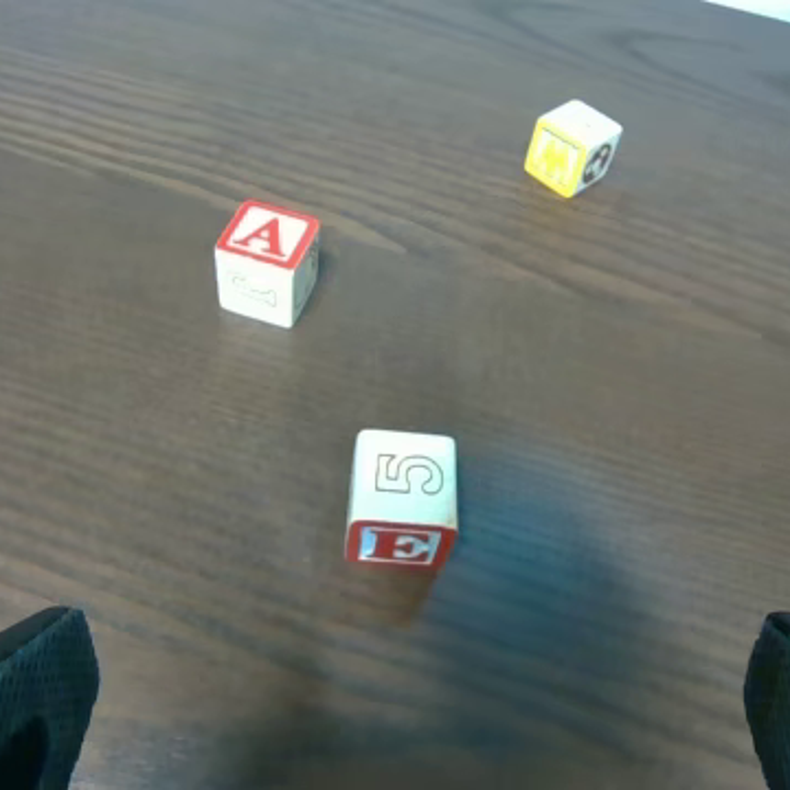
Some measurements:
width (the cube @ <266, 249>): 3.9 centimeters
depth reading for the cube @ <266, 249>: 25.1 centimeters
